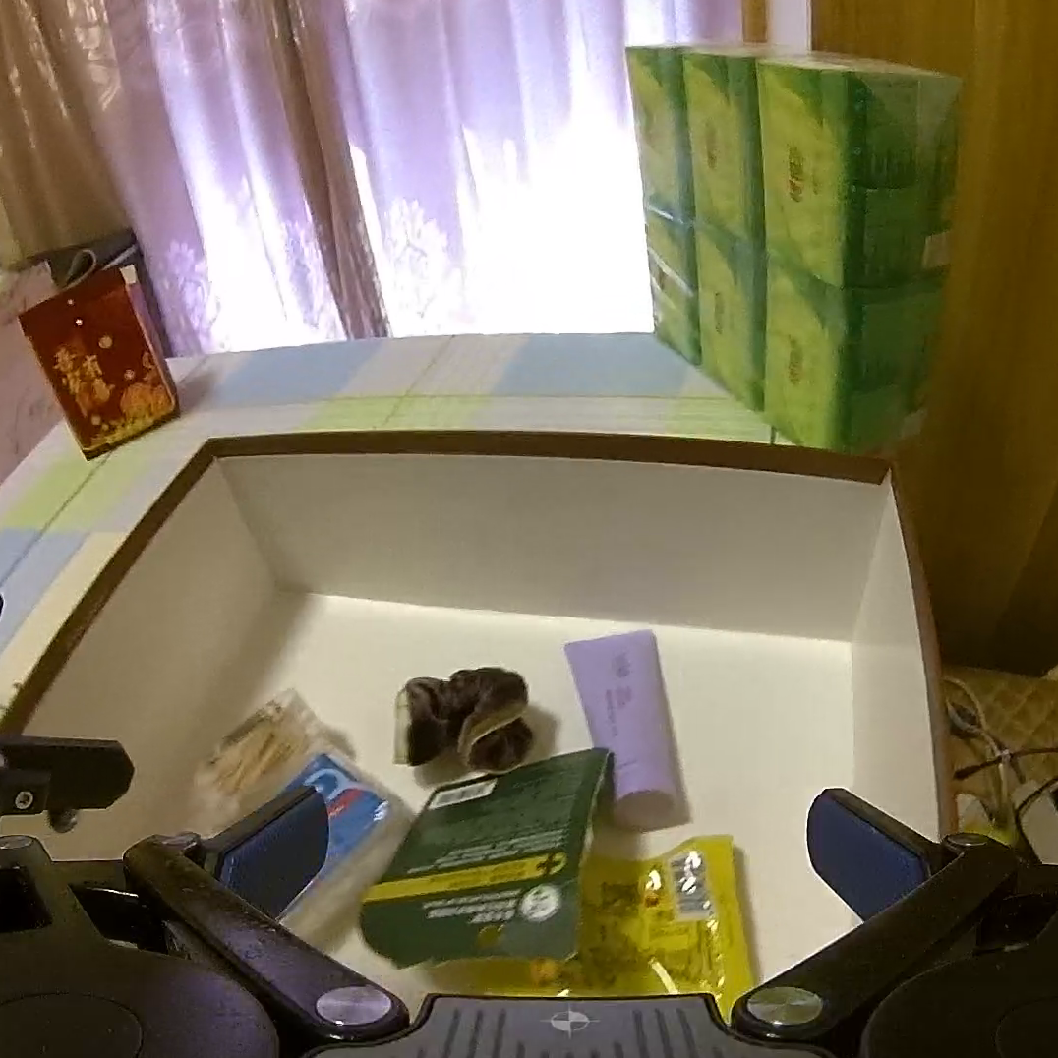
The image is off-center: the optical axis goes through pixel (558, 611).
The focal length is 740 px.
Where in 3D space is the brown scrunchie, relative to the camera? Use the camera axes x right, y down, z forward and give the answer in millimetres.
-43, 41, 324
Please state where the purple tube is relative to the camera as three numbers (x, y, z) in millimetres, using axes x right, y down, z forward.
24, 25, 349
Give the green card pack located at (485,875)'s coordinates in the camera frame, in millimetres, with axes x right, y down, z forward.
-29, 92, 252
